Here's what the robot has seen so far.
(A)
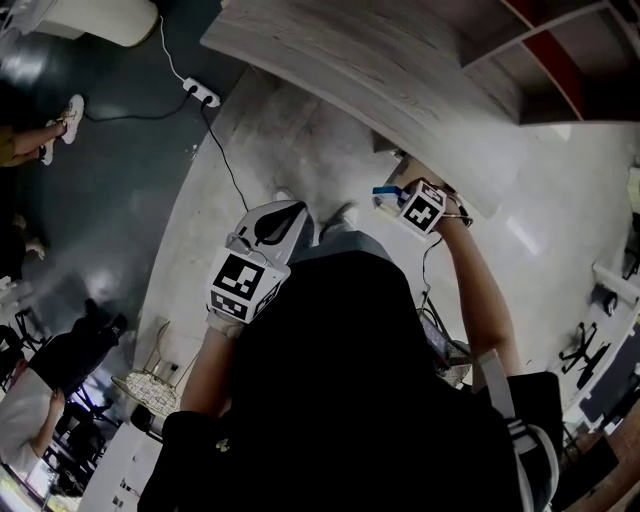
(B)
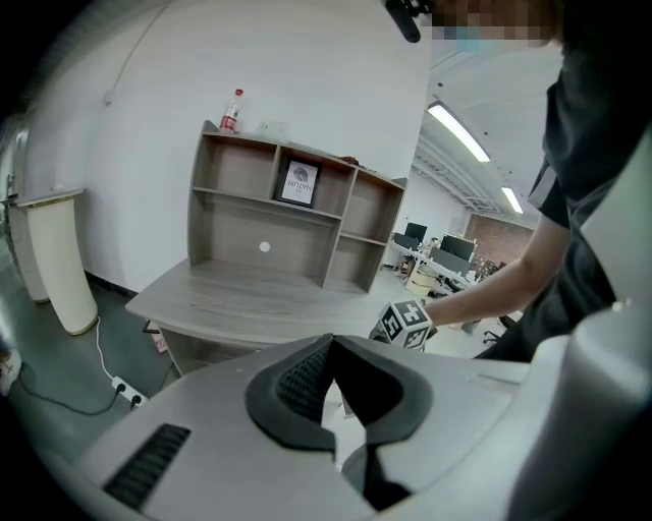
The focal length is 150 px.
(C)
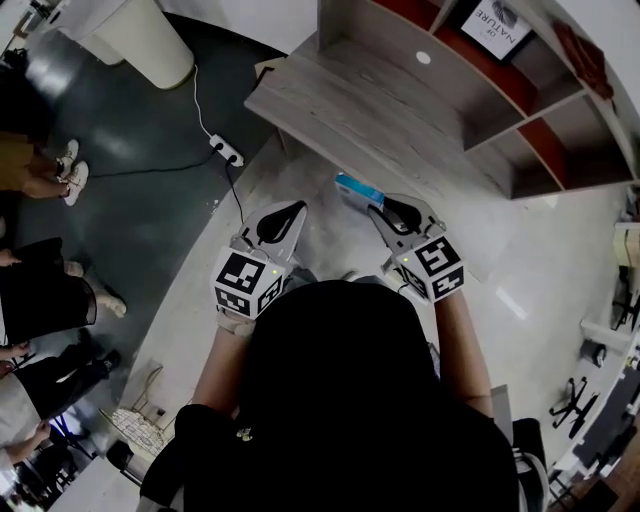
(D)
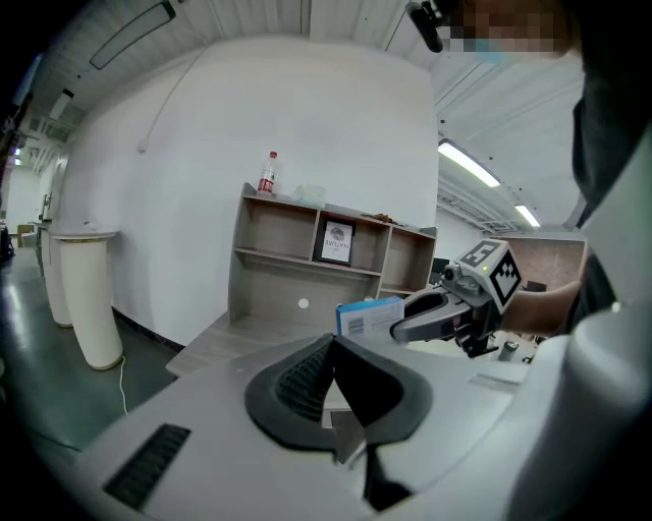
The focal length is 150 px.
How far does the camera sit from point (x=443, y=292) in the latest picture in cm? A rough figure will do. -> Approximately 20cm
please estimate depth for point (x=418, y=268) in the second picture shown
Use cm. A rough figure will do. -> Approximately 268cm
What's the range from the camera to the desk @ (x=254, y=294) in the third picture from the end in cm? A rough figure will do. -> Approximately 55cm
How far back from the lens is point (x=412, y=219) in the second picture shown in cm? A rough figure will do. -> Approximately 344cm
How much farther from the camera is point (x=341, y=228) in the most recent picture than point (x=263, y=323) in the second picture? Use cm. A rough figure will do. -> 29cm
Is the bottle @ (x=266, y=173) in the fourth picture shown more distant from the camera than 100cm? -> Nope
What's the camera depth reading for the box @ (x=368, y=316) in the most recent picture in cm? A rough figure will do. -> Approximately 18cm
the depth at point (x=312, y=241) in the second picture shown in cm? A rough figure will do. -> Approximately 77cm
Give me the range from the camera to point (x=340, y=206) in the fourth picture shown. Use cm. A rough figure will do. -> Approximately 73cm
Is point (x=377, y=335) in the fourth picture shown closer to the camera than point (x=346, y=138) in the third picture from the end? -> Yep
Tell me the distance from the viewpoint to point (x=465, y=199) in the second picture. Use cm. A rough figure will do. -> Approximately 327cm
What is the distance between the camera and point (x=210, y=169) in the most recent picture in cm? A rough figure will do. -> Approximately 65cm
